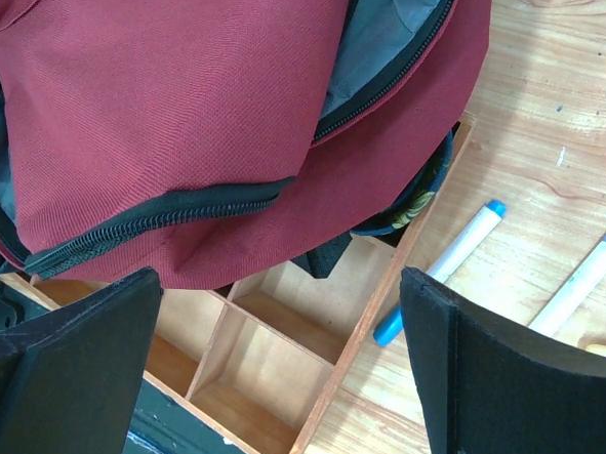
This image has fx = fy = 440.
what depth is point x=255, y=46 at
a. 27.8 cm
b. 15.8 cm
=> b
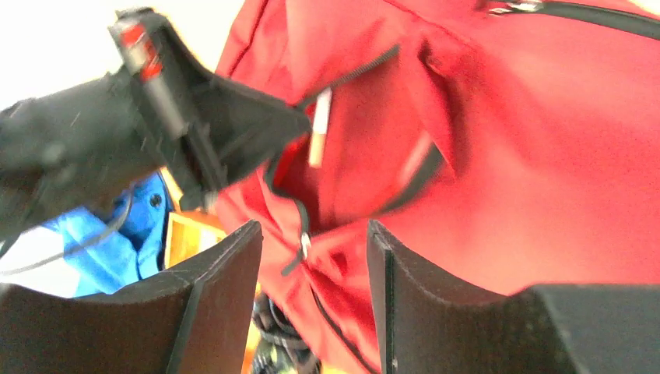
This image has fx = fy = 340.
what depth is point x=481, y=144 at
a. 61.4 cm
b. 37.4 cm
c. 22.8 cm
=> c
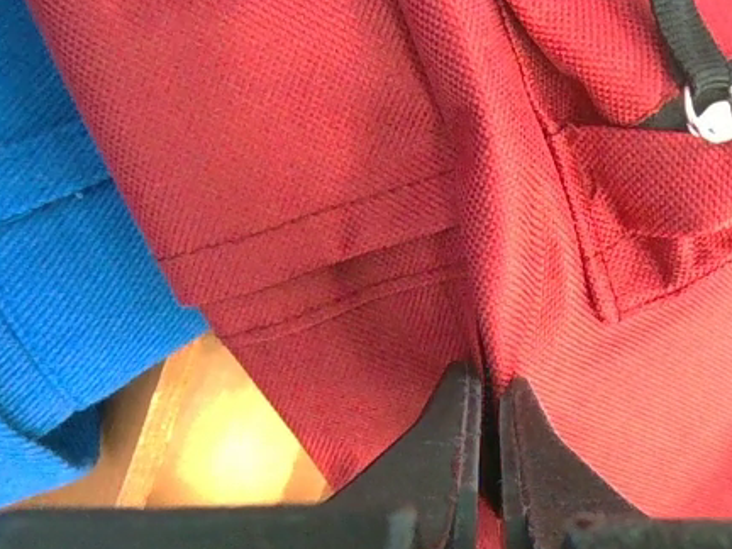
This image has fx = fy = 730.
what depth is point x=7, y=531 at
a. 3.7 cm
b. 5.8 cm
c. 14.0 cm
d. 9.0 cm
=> a
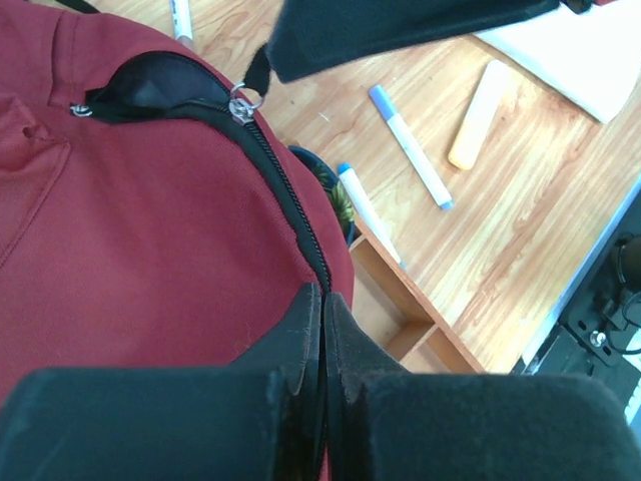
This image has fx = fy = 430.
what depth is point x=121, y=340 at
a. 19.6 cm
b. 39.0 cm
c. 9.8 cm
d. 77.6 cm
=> a
